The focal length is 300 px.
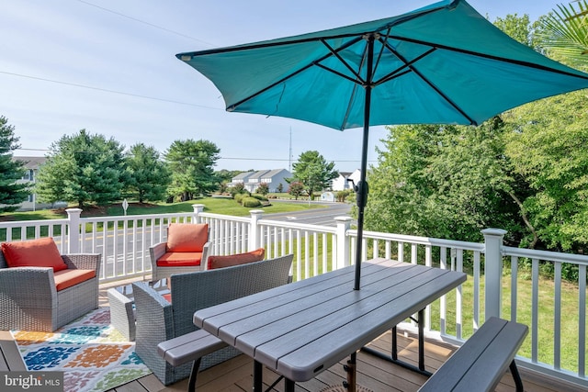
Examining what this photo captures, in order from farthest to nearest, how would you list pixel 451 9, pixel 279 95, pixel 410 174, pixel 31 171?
pixel 31 171 > pixel 410 174 > pixel 279 95 > pixel 451 9

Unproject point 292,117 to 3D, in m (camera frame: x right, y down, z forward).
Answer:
(-0.01, -0.73, 2.86)

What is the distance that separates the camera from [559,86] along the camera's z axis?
186 centimetres

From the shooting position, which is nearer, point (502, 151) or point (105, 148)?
point (502, 151)

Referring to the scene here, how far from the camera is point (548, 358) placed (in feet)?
18.0

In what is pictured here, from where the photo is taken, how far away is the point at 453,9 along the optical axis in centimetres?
117

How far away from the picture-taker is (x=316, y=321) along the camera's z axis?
1394 mm

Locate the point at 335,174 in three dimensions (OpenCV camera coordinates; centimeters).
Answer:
(397, -201, 2891)

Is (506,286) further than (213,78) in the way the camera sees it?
Yes

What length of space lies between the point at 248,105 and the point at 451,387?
89.4 inches

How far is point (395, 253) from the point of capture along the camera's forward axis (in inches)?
433

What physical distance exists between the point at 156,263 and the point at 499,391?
382 cm

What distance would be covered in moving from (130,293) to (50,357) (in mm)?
804

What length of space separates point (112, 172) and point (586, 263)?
22605 mm

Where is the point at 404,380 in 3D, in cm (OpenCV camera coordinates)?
(83, 138, 228)

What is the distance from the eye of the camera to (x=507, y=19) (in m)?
10.4

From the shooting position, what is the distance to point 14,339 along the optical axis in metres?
2.84

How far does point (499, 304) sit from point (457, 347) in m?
0.60

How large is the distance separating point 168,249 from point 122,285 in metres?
0.87

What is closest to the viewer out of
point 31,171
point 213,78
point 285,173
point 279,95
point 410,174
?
point 213,78

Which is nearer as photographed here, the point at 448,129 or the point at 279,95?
the point at 279,95

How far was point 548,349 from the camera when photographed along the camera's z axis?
225 inches

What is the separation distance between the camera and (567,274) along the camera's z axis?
909cm
